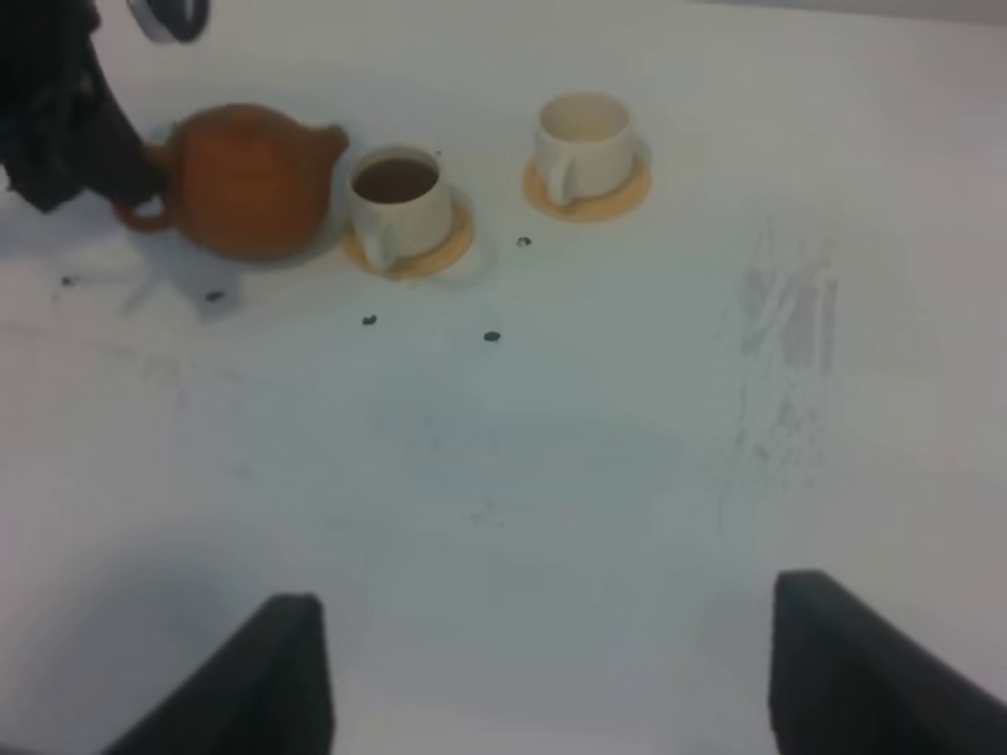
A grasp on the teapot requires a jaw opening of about 9 cm.
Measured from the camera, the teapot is 47 cm away.
